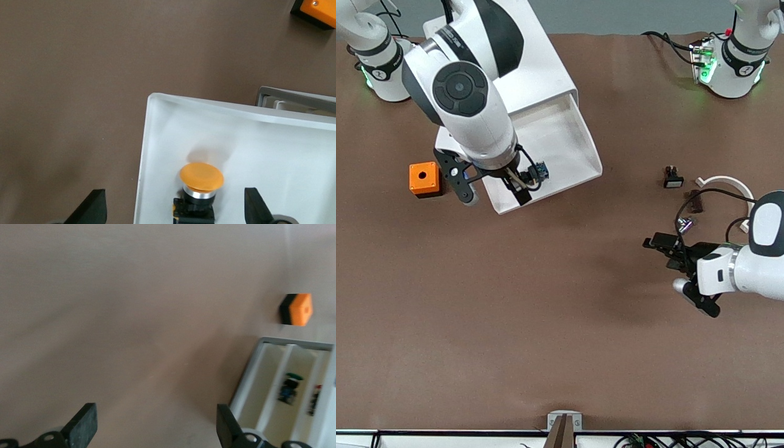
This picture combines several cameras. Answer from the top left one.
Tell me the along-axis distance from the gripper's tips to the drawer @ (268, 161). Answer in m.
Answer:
0.058 metres
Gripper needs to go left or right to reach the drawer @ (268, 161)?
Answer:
Right
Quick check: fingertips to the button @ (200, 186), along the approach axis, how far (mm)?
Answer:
30 millimetres
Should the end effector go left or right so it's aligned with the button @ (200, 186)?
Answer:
Right
